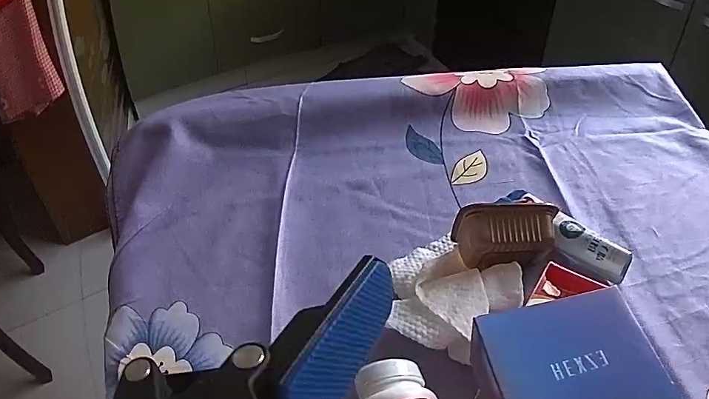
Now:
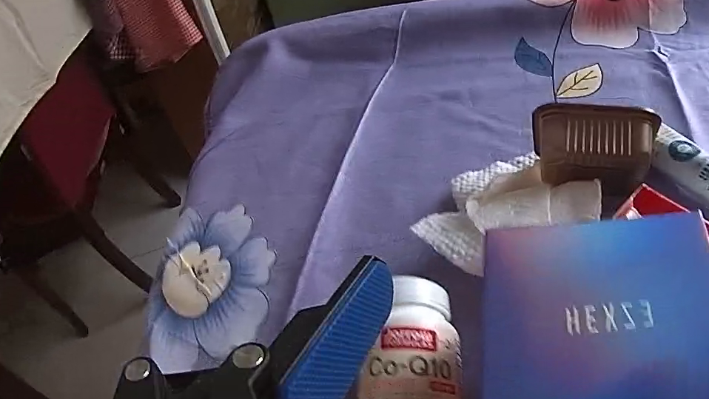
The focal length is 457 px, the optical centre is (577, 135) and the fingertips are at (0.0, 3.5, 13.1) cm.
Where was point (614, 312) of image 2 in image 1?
[581, 361]
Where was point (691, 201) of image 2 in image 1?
[583, 269]
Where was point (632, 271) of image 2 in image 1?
[584, 333]
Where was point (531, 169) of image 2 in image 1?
[452, 254]
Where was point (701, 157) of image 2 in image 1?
[587, 233]
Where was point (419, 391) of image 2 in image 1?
out of view
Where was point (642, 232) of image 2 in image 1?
[582, 306]
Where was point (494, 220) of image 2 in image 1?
[442, 302]
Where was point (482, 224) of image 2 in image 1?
[435, 307]
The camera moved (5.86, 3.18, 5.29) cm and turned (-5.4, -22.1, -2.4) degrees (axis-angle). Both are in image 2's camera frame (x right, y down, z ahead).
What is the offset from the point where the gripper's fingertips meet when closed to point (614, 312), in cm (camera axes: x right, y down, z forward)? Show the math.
Match in image 1: (581, 361)
Lens distortion: large, but it mostly cancels out here
With the camera's turn undone = (581, 361) rotated by (5.4, 22.1, 2.4) degrees = (754, 328)
Shift in x = 754 - 614 = 140 px
Pixels from centre = 754 - 577 = 177 px
Depth = (focal length * move right - pixels from centre * move ahead) / shift = (457 * 5.86 - 177 * 5.29) / 140 = (2678.02 - 936.33) / 140 = 1741.69 / 140 = 12.4 cm
Right of the camera: about 1.1 cm
Down from the camera: about 5.1 cm
From the fingertips = (right, down, depth) - fingertips = (1.1, 5.1, 12.4) - (0.0, 3.5, 13.1) = (1.1, 1.6, -0.7) cm
Between the fingers? maybe
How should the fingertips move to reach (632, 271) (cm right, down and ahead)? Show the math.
Match in image 1: (584, 333)
Lens distortion: small
With the camera's turn undone = (584, 333) rotated by (5.4, 22.1, 2.4) degrees = (759, 301)
Shift in x = 759 - 632 = 127 px
Pixels from centre = 759 - 577 = 182 px
Depth = (focal length * move right - pixels from centre * move ahead) / shift = (457 * 5.86 - 182 * 5.29) / 127 = (2678.02 - 962.78) / 127 = 1715.24 / 127 = 13.5 cm
Right of the camera: about 1.7 cm
Down from the camera: about 4.2 cm
From the fingertips = (right, down, depth) - fingertips = (1.7, 4.2, 13.5) - (0.0, 3.5, 13.1) = (1.7, 0.7, 0.4) cm
Between the fingers? yes
